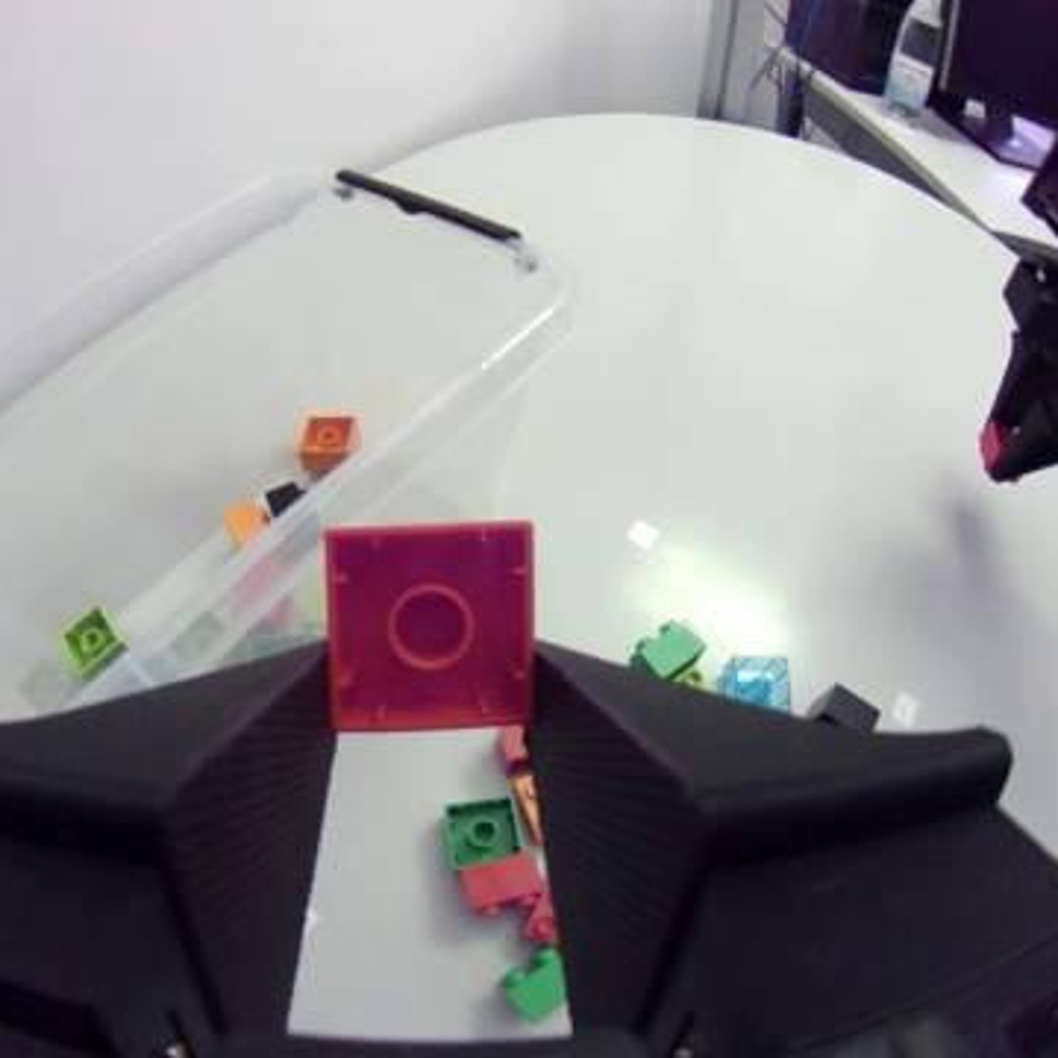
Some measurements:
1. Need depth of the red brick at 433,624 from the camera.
0.10 meters.
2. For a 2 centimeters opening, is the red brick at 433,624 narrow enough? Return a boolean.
False
